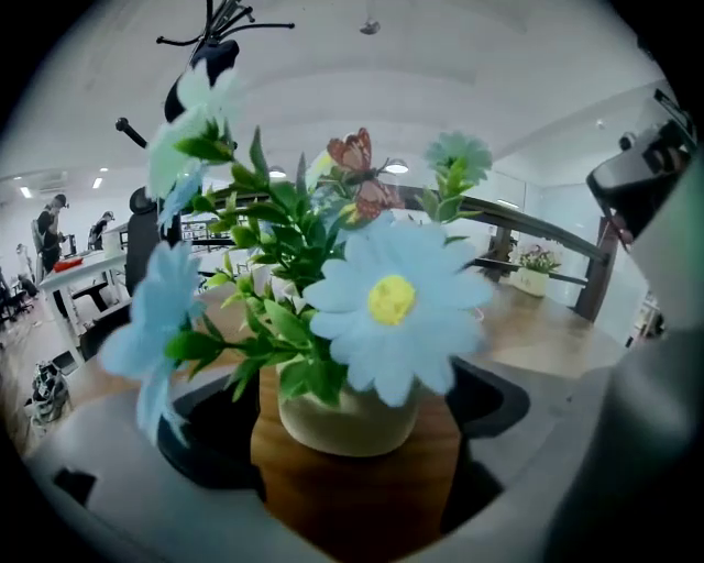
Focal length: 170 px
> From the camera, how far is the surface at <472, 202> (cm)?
The depth is 49.3 cm.
